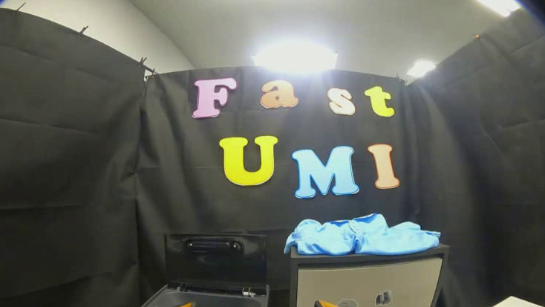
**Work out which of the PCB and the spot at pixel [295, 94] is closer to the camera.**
not in the image

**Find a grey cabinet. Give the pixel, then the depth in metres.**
[366, 299], 0.432 meters

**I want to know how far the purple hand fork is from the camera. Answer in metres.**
no purple hand fork in view

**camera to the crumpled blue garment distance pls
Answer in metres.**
0.514

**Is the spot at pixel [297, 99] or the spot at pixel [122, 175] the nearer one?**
spot at pixel [122, 175]

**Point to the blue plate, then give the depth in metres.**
no blue plate in this image

